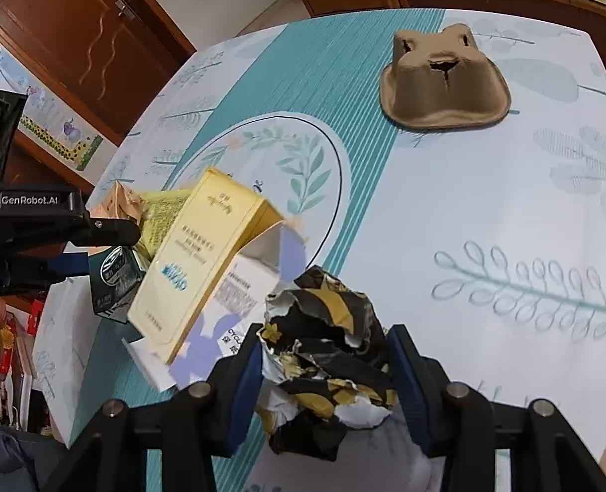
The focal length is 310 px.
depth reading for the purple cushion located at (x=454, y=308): Can't see any purple cushion.
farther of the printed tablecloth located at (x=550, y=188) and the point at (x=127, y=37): The point at (x=127, y=37).
